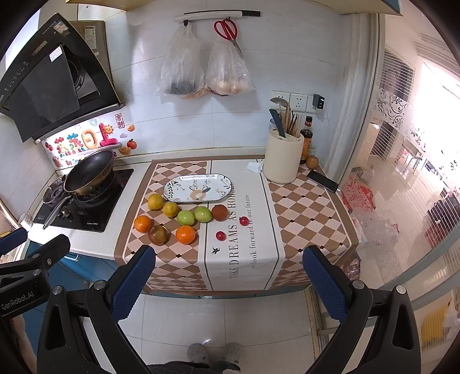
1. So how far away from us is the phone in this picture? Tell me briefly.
About 76 cm from the camera.
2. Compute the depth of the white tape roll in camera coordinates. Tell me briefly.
I'd need a view that shows the white tape roll, and this one doesn't.
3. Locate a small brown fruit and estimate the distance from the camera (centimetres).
(312, 162), 81 cm
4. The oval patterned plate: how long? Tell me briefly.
Around 28 cm, longest side.
